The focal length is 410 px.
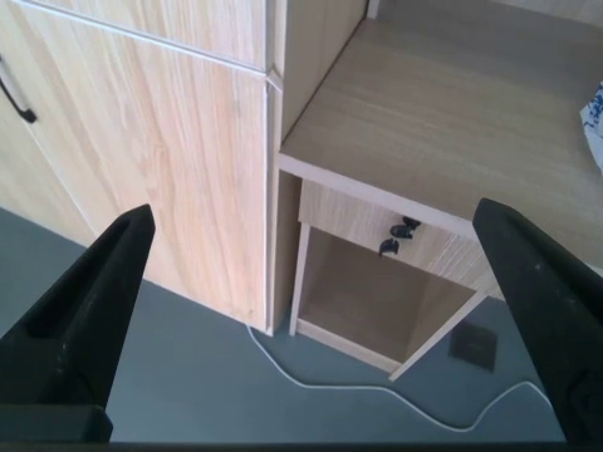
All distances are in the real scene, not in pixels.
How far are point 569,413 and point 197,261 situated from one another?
767 millimetres

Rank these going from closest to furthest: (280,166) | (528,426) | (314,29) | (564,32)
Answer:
1. (314,29)
2. (280,166)
3. (564,32)
4. (528,426)

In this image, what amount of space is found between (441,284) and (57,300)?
0.857 meters

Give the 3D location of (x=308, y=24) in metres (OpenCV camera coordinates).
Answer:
(0.007, -0.204, 0.424)

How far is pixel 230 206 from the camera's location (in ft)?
1.955

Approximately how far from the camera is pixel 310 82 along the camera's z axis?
1.677ft

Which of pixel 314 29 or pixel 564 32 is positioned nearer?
pixel 314 29

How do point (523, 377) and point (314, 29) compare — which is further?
point (523, 377)

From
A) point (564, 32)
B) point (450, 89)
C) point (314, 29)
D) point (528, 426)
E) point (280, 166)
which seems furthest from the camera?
point (528, 426)

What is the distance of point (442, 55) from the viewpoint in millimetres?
611

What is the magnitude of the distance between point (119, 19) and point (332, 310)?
745 mm

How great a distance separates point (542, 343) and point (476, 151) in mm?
452

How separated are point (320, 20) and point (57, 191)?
650mm

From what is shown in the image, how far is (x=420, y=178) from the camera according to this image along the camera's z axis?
47.9cm

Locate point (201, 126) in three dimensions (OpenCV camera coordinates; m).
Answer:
(-0.118, -0.117, 0.484)

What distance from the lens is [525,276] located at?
0.109 metres

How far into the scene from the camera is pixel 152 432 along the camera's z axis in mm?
923

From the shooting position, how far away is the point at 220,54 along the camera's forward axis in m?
0.394

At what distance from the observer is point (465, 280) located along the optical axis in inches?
22.15

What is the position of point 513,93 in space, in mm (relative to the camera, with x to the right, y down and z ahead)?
(284, -178, 576)

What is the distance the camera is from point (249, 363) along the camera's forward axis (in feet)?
3.364

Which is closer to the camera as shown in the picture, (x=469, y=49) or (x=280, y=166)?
(x=280, y=166)

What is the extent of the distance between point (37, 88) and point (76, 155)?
129 millimetres
